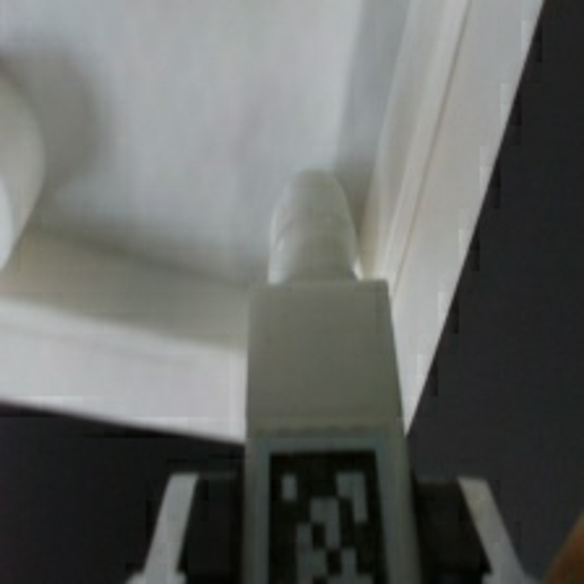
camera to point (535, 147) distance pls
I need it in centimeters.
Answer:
It's 15.8 centimeters away.
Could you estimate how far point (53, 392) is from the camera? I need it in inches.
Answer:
Its depth is about 5.6 inches.
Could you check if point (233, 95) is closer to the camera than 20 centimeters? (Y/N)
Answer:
Y.
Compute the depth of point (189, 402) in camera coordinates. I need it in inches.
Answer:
5.9 inches or so.
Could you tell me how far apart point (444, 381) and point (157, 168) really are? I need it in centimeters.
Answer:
roughly 13.8 centimeters
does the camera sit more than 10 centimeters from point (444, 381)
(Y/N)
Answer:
Y.
